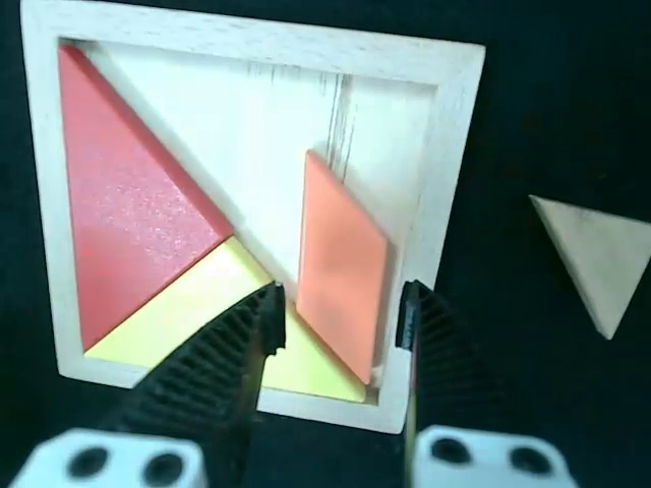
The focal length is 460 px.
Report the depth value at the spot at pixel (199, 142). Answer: 13.4 centimeters.
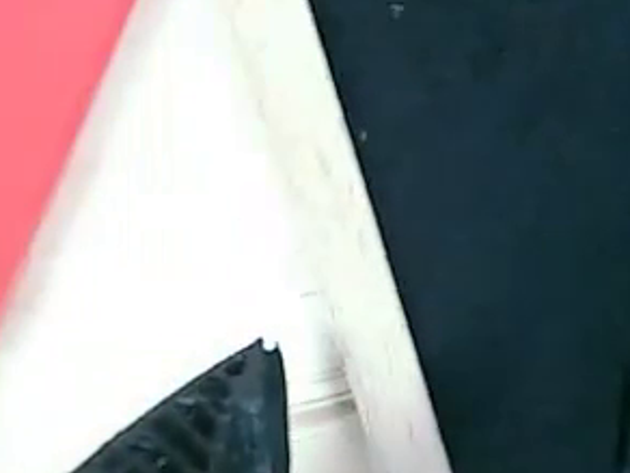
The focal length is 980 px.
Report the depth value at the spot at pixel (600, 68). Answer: 13.6 centimeters.
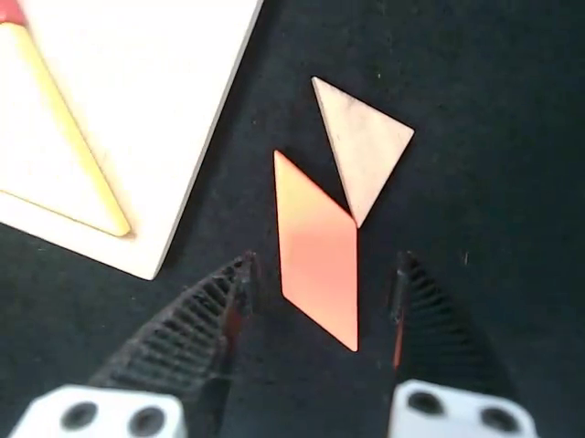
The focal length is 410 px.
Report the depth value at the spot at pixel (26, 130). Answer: 13.1 centimeters.
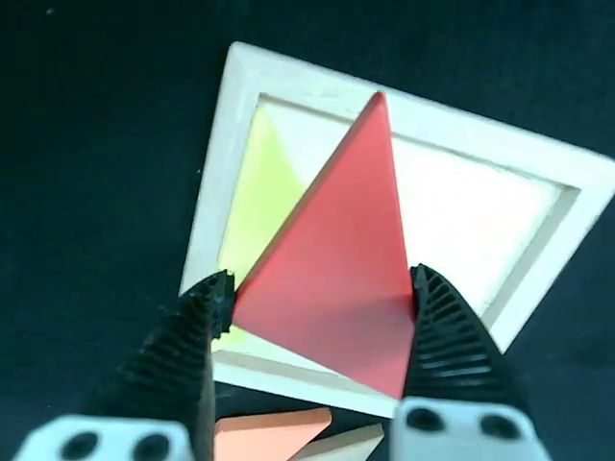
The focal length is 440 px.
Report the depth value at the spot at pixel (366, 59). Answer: 12.5 centimeters.
